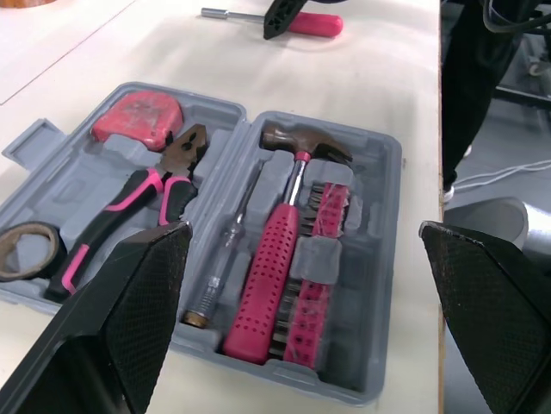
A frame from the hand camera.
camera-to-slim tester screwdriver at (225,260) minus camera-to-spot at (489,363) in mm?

Around 140mm

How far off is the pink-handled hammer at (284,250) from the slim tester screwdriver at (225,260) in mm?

Around 37mm

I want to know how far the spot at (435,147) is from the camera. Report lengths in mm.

Around 297mm

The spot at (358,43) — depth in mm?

Around 399mm

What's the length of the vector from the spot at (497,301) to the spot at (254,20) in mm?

Around 432mm

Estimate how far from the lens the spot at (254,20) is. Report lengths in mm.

Around 414mm

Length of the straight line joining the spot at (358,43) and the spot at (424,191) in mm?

Around 227mm

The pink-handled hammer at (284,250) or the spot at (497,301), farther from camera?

The pink-handled hammer at (284,250)

